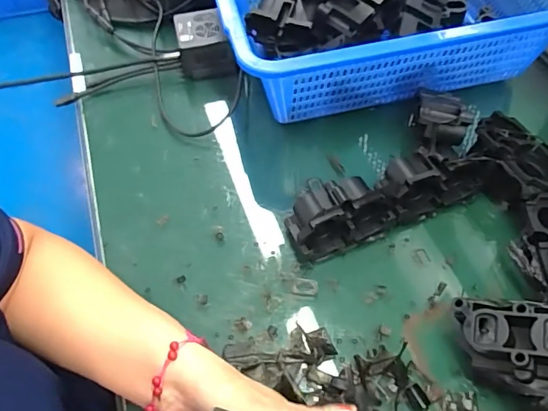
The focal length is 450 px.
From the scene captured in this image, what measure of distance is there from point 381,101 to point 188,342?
0.38 metres

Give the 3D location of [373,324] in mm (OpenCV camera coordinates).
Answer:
(89, 107, 410)

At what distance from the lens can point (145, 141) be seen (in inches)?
21.69

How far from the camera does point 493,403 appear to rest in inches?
14.87

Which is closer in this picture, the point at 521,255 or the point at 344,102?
the point at 521,255

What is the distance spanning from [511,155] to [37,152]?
1697 millimetres

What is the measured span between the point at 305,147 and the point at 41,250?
1.179 feet

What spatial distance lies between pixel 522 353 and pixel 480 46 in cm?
32.4

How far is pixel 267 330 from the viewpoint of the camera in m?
0.41

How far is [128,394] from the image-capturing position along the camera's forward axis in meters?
0.32

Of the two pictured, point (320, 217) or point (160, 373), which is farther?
point (320, 217)

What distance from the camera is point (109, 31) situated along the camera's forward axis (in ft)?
2.14

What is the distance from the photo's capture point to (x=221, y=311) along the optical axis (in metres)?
0.42

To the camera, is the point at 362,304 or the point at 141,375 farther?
the point at 362,304

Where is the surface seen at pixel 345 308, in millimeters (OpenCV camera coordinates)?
(66, 95, 420)

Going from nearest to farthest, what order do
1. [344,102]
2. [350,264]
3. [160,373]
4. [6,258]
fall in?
1. [160,373]
2. [6,258]
3. [350,264]
4. [344,102]

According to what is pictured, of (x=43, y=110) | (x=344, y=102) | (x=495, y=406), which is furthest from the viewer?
(x=43, y=110)

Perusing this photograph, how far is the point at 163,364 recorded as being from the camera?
0.30 metres

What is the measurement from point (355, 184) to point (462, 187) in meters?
0.12

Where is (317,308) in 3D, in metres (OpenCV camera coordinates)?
(0.040, 0.095, 0.420)

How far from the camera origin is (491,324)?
1.150 feet

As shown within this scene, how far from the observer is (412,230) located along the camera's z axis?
46.4 centimetres

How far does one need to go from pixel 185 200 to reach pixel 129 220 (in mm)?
62
